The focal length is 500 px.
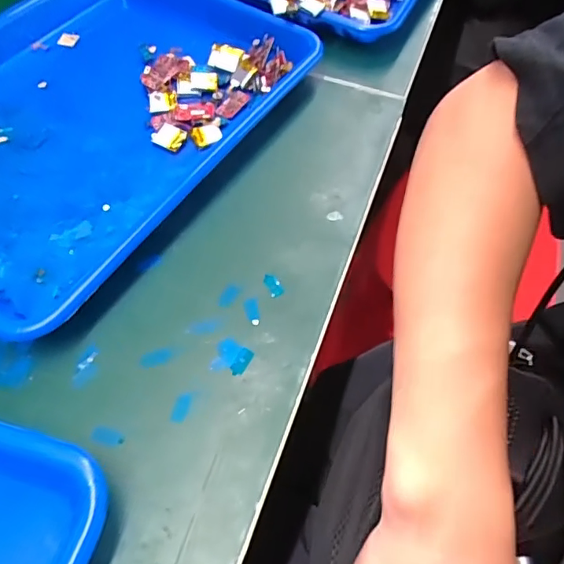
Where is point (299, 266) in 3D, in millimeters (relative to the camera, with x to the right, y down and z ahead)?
(12, -11, 332)

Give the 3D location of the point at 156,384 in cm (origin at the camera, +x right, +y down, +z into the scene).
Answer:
(-7.1, 5.7, 29.3)

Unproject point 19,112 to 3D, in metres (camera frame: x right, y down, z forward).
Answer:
(-0.204, -0.132, 0.386)

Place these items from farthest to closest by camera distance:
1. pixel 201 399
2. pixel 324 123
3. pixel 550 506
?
pixel 324 123
pixel 550 506
pixel 201 399

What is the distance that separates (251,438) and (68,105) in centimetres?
29.6

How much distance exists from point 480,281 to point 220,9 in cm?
34.4

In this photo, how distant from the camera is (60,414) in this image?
285 millimetres

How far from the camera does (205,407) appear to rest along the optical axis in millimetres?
288

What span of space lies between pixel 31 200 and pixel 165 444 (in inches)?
7.55

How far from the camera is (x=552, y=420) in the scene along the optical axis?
34.4 centimetres

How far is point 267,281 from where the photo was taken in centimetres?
32.7

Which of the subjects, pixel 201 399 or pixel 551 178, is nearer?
pixel 551 178

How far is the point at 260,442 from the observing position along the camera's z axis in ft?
0.92

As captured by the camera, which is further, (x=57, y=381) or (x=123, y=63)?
(x=123, y=63)

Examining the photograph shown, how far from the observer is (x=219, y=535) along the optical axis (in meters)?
0.26

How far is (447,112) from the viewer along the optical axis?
0.977 feet

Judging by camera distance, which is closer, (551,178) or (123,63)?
(551,178)

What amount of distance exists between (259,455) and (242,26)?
355mm

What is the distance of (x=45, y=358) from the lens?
29.9 cm

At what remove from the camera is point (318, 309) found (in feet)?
1.04

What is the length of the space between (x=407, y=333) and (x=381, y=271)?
0.46 metres

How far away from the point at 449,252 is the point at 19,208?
27.9 cm

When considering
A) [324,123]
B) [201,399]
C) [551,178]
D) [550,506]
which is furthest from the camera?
[324,123]
